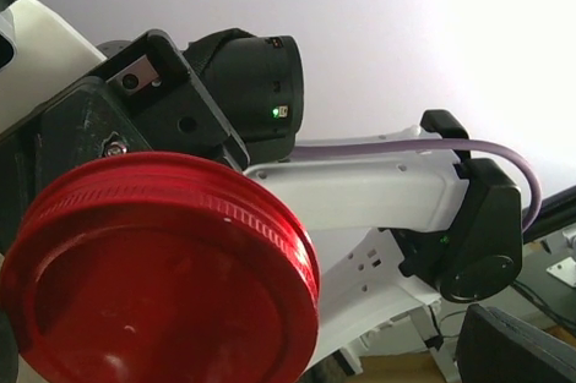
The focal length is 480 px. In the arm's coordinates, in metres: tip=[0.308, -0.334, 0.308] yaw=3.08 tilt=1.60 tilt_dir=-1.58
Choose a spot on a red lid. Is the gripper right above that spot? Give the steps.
Red lid: at (159, 278)
Spot straight below the gripper: (236, 338)
Offset right in the image ≈ -0.021 m
Offset up in the image ≈ -0.003 m
Image right, in the arm's axes = (cos(yaw), sin(yaw)) = (cos(3.08), sin(3.08)) = (-0.998, 0.062)
Image up, in the arm's axes = (-sin(yaw), cos(yaw)) = (-0.062, -0.998)
Move = offset right × image right + offset up × image up = -0.021 × (-0.998, 0.062) + (-0.003) × (-0.062, -0.998) = (0.021, 0.002) m
New position = tip + move = (0.308, -0.334) + (0.021, 0.002) = (0.329, -0.332) m
Length of the move = √(0.021² + 0.002²) = 0.021 m
Lined up (within 0.02 m)? 0.021 ≥ 0.02, so no
